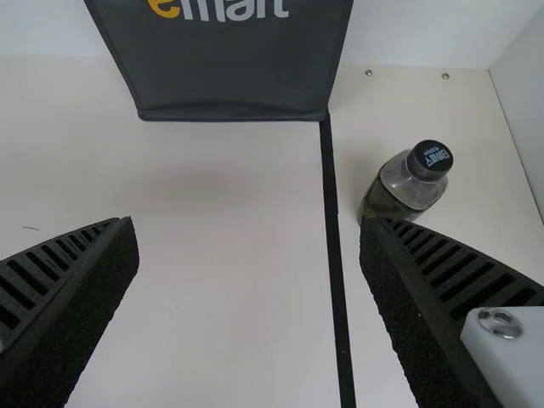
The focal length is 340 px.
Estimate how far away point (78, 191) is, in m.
0.47
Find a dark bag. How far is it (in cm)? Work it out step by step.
Pixel: (197, 59)
Endpoints: (115, 60), (338, 60)
Apparent size = 338 − 115 = 223 px
Real size ≈ 28.8 cm
Depth = focal length × real size ÷ apparent size = 340 × 28.8 ÷ 223 = 43.9 cm
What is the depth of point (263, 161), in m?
0.50
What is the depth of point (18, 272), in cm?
8.2
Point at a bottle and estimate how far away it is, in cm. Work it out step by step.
Pixel: (410, 182)
Endpoints: (383, 166), (427, 209)
Apparent size = √((427 − 383)² + (209 − 166)²) = 62 px
Real size ≈ 6.4 cm
Depth = focal length × real size ÷ apparent size = 340 × 6.4 ÷ 62 = 35.1 cm
